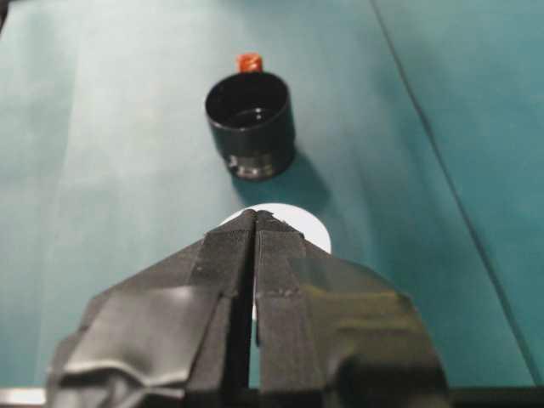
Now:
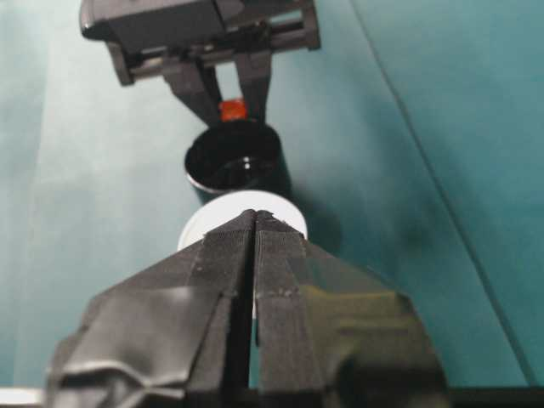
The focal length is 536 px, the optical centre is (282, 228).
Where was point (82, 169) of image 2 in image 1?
[108, 173]
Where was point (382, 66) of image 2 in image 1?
[408, 83]
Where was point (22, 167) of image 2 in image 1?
[48, 168]
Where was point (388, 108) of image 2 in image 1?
[413, 125]
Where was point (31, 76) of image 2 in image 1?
[60, 79]
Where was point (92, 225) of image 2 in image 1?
[116, 229]
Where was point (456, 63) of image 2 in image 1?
[483, 83]
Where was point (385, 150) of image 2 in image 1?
[410, 166]
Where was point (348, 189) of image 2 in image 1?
[372, 204]
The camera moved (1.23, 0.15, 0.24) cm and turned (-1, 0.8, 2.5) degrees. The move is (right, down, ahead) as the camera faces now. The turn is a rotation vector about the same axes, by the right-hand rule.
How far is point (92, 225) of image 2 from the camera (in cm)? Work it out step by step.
Match in image 1: (116, 229)
Lens distortion: small
Corrected for the turn = (116, 229) rotated by (1, -0.8, -2.5) degrees = (108, 227)
Disparity in x = 108 − 92 = 16 px
Pixels from centre = 108 − 282 = -174 px
Depth = (focal length × move right − pixels from centre × move ahead) ÷ disparity = (536 × 1.23 − (-174) × 0.24) ÷ 16 = (659.28 − (-41.76)) ÷ 16 = 701.04 ÷ 16 = 43.8 cm
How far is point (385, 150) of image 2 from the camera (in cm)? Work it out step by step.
Match in image 1: (410, 166)
Lens distortion: small
Corrected for the turn = (410, 166) rotated by (1, -0.8, -2.5) degrees = (399, 151)
Disparity in x = 399 − 385 = 14 px
Pixels from centre = 399 − 282 = 117 px
Depth = (focal length × move right − pixels from centre × move ahead) ÷ disparity = (536 × 1.23 − 117 × 0.24) ÷ 14 = (659.28 − 28.08) ÷ 14 = 631.2 ÷ 14 = 45.1 cm
